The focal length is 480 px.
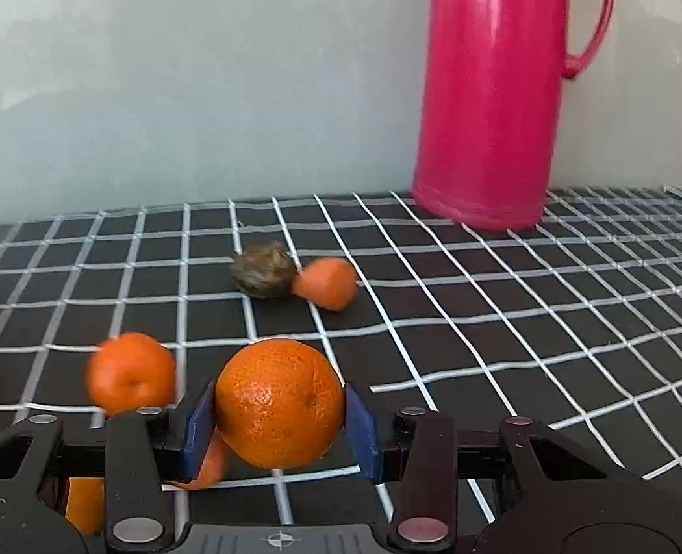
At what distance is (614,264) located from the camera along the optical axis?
38.3 cm

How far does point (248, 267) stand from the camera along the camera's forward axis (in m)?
0.291

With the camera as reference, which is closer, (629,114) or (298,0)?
(298,0)

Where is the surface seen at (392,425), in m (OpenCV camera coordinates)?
(0.012, 0.033, 0.105)

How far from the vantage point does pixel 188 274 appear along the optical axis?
317 millimetres

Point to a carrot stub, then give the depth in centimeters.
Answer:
[328, 283], 28.1 centimeters

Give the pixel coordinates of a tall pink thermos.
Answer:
[503, 39]

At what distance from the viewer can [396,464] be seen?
0.098m

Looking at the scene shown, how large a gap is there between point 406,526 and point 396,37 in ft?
1.520

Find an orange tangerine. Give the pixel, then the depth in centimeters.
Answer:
(280, 403), 12.1 centimeters

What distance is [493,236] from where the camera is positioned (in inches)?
16.08

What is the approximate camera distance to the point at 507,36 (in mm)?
351

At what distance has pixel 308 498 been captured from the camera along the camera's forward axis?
17.7 cm

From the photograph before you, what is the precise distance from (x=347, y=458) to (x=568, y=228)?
35.5cm

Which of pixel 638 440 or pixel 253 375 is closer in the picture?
pixel 253 375

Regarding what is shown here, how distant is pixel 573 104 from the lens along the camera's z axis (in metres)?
0.525

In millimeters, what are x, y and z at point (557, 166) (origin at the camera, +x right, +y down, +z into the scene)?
(277, -137, 561)

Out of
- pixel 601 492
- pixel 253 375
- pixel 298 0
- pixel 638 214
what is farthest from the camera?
pixel 638 214

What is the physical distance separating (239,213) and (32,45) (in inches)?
10.07

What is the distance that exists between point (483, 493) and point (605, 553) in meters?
0.138

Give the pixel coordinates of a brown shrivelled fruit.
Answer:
[264,268]
